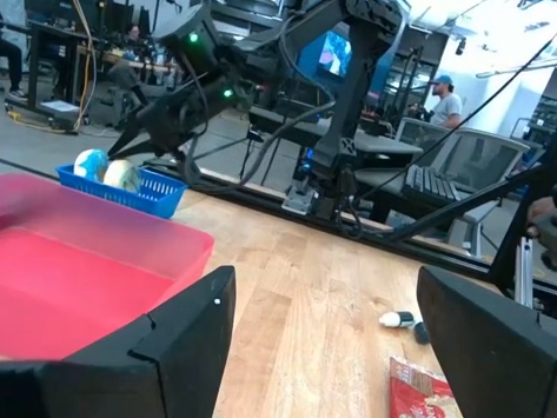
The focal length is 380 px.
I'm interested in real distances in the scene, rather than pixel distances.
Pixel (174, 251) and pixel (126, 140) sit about 19 cm from each other.
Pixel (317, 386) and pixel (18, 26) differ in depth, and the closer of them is pixel (317, 386).
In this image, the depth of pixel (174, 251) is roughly 44 cm.
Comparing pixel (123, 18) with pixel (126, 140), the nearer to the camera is pixel (126, 140).
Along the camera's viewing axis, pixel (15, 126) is 370 cm out.
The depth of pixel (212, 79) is 51 cm.
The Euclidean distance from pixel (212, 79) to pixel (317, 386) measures 39 cm.
